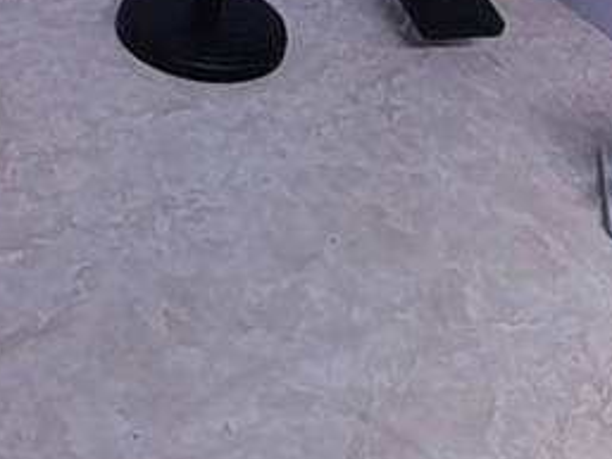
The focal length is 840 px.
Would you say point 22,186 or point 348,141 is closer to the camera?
point 22,186

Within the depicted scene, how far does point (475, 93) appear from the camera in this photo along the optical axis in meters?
0.576

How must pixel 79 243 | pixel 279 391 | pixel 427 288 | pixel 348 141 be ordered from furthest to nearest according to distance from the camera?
pixel 348 141 → pixel 427 288 → pixel 79 243 → pixel 279 391

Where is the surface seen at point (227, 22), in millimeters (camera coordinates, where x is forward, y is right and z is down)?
(533, -52, -133)

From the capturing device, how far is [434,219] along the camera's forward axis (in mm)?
462

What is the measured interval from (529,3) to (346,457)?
1.757ft

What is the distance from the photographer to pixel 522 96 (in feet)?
1.955

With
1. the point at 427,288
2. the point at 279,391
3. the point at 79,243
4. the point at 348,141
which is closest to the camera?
the point at 279,391

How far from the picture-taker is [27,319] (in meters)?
0.341

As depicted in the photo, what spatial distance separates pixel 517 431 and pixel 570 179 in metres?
0.222

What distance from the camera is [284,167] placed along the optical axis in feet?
1.510

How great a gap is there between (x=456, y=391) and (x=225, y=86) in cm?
23.8

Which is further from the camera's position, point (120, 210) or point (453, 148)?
point (453, 148)

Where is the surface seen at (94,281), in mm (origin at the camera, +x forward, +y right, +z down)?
(367, -94, 23)

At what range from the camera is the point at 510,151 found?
534 millimetres

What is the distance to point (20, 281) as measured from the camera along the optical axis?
35.6 centimetres

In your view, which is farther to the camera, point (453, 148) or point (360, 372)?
point (453, 148)

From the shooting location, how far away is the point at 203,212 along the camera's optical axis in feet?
1.373

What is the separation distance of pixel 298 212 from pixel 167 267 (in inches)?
3.30

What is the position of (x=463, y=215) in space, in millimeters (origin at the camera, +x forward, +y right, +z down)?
(471, 89, -8)

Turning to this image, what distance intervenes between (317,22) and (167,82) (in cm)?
14.9

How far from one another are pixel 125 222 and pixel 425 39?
1.033 ft

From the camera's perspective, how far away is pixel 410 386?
0.368 meters
